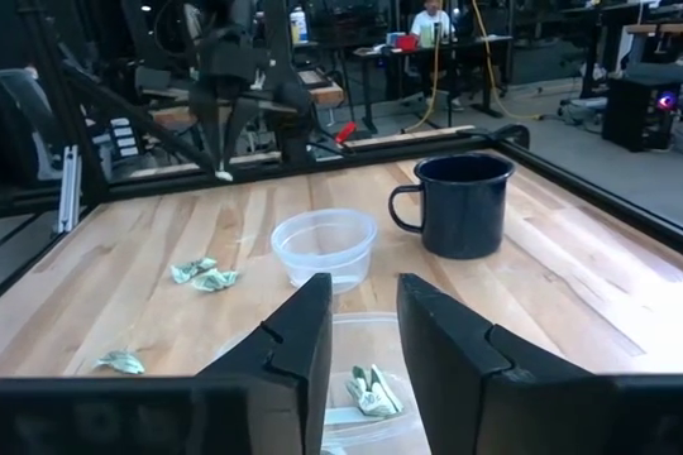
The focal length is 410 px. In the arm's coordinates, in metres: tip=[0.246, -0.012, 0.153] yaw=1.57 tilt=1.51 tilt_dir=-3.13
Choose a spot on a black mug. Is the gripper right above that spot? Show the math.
Black mug: pixel (458, 204)
Going straight down, the gripper lands: below the picture
Error right in the picture ~ 0.098 m
Error up in the picture ~ 0.290 m
Picture right, in the arm's axes = (cos(yaw), sin(yaw)) = (cos(1.57), sin(1.57)) = (0.001, 1.000)
Picture up, in the arm's axes = (-sin(yaw), cos(yaw)) = (-1.000, 0.001)
Move = error right * picture right + error up * picture up = 0.098 * (0.001, 1.000) + 0.290 * (-1.000, 0.001) = (-0.290, 0.098) m
Goal = tip + move = (0.246, -0.012) + (-0.290, 0.098) = (-0.044, 0.086) m
Distance to move = sqrt((-0.290)**2 + 0.098**2) = 0.306 m
Lined up (within 0.02 m)? 0.306 >= 0.02, so no
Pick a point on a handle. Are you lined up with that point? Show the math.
Handle: pixel (407, 188)
Going straight down, the gripper lands: below the picture
Error right in the picture ~ 0.056 m
Error up in the picture ~ 0.341 m
Picture right, in the arm's axes = (cos(yaw), sin(yaw)) = (cos(1.57), sin(1.57)) = (0.001, 1.000)
Picture up, in the arm's axes = (-sin(yaw), cos(yaw)) = (-1.000, 0.001)
Move = error right * picture right + error up * picture up = 0.056 * (0.001, 1.000) + 0.341 * (-1.000, 0.001) = (-0.341, 0.056) m
Goal = tip + move = (0.246, -0.012) + (-0.341, 0.056) = (-0.095, 0.044) m
Distance to move = sqrt((-0.341)**2 + 0.056**2) = 0.346 m
Lined up (within 0.02 m)? 0.346 >= 0.02, so no
